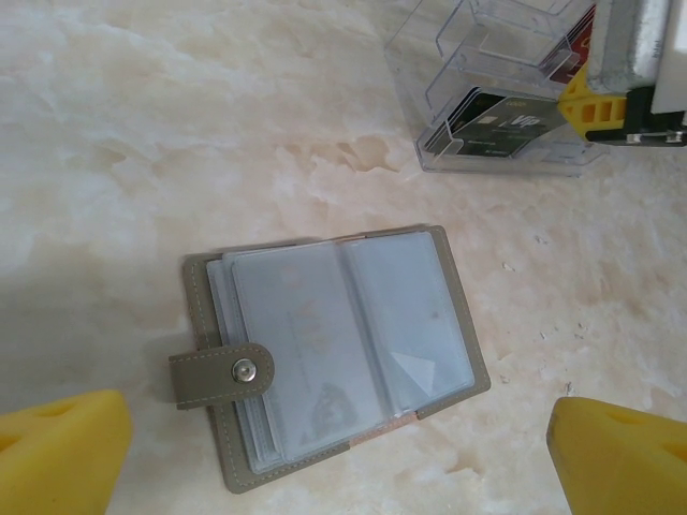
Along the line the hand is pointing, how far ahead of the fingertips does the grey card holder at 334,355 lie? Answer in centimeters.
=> about 9.4 cm
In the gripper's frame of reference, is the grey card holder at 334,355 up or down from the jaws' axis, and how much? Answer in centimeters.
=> down by 5.8 cm
